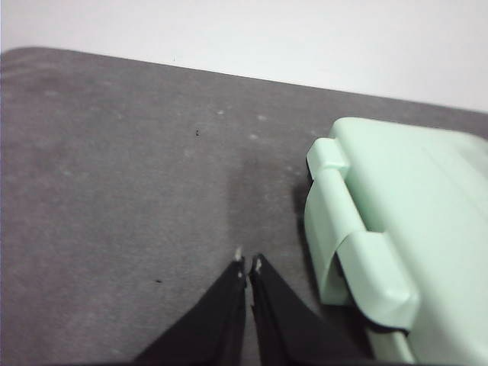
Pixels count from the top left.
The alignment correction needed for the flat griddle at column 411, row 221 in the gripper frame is 9.7 centimetres to the right and 2.5 centimetres down.
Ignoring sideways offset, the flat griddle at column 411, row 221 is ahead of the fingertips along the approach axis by 8.5 centimetres.
